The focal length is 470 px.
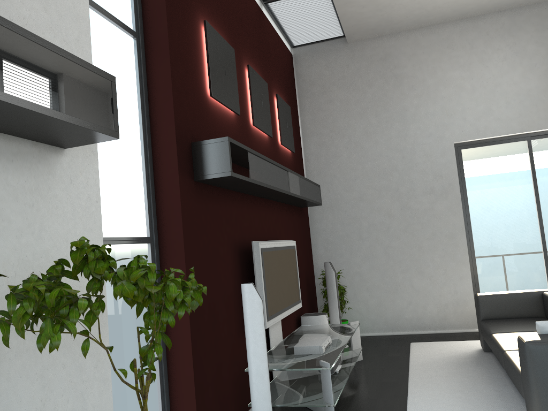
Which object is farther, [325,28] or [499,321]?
[325,28]

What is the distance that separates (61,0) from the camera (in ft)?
7.86

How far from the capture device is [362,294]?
7135 millimetres

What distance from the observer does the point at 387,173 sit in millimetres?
7139

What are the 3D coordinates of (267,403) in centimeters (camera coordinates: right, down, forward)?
(-5, 146, 351)

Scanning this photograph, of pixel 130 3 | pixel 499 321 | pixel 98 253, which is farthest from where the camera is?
pixel 499 321

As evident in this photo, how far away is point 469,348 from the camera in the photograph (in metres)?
5.69

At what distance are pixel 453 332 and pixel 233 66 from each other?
4776 mm

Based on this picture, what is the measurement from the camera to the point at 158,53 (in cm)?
350

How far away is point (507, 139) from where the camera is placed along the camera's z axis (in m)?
6.78

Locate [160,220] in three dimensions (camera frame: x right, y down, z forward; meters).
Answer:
(-0.81, 0.11, 3.41)

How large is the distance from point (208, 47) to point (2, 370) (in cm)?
305

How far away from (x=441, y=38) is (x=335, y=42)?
158cm

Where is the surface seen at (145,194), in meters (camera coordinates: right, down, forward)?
(-0.91, -0.08, 3.34)

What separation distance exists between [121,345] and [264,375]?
1.15 metres

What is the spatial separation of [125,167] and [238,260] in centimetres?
155

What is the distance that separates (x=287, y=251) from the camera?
5224mm

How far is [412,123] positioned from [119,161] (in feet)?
16.8

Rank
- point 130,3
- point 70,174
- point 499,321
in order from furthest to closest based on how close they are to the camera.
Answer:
point 499,321 > point 130,3 > point 70,174

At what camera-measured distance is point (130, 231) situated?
3.12 metres

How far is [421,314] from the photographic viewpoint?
687 centimetres

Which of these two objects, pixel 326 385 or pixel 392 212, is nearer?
pixel 326 385

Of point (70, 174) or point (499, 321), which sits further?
point (499, 321)
